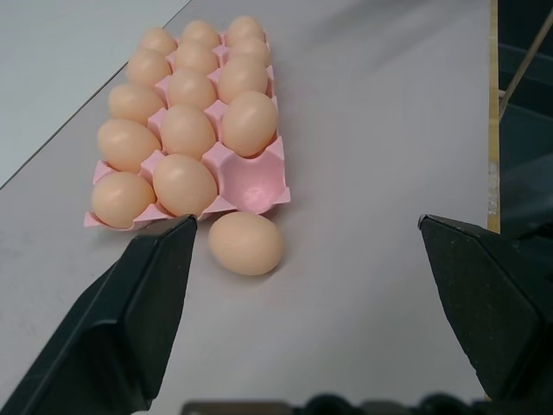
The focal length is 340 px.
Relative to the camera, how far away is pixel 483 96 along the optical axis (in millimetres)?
302

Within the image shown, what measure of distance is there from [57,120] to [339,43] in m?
0.300

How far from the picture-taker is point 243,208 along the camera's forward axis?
23.7 centimetres

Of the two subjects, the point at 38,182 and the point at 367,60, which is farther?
the point at 367,60

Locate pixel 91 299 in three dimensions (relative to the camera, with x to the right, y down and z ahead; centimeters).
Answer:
(-3.4, 1.7, 6.2)

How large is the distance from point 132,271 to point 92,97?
35.0 centimetres

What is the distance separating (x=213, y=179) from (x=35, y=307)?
5.42 inches

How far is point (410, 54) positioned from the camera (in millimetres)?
345

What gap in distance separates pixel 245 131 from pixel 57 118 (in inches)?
8.61

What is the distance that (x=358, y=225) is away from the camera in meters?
0.229

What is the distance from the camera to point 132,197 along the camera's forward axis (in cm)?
21.5

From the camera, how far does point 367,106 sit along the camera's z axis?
302 mm

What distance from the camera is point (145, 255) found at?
0.070 metres

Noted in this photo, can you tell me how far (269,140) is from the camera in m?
0.244

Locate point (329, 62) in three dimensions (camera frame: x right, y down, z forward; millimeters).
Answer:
(55, -151, 346)

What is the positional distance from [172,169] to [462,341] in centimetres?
18.2

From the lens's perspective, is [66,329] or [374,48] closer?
[66,329]

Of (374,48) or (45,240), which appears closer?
(45,240)

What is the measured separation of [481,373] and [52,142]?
1.169 ft

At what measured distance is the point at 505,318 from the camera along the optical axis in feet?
0.217

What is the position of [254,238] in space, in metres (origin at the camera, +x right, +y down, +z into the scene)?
(-0.012, 0.017, 0.195)

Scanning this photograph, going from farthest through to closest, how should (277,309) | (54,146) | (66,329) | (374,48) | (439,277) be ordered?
(374,48) > (54,146) > (277,309) > (439,277) > (66,329)

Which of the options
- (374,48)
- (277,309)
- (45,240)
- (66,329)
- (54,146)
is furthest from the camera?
(374,48)
